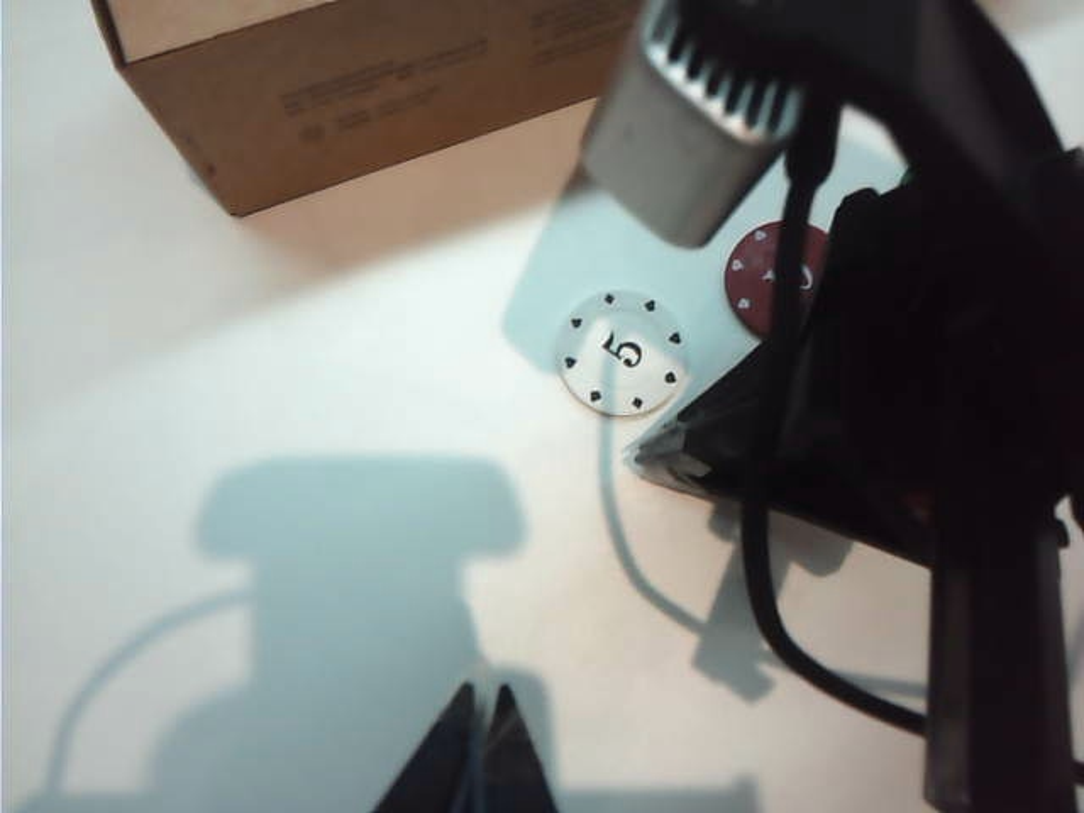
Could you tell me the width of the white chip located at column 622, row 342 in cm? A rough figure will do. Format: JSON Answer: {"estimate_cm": 4}
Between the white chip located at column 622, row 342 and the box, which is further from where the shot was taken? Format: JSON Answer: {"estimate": "white chip"}
